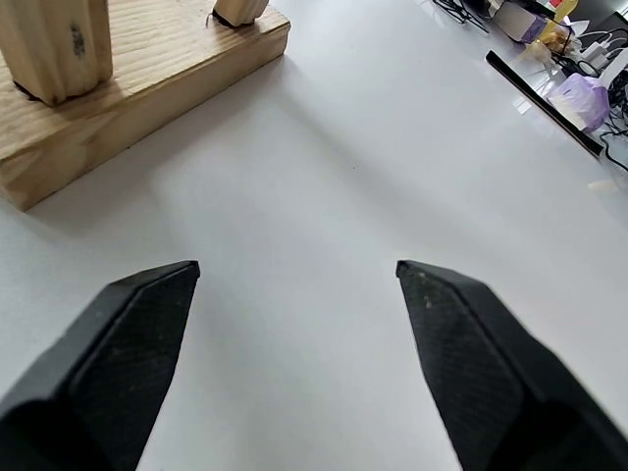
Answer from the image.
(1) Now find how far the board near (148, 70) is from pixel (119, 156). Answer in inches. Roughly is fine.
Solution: 2 inches
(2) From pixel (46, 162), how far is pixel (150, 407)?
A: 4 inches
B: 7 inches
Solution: A
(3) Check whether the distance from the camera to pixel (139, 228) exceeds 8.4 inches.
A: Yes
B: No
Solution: B
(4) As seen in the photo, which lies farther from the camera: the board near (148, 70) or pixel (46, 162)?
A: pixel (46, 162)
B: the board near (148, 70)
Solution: B
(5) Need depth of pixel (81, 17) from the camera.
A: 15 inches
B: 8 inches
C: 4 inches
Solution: C
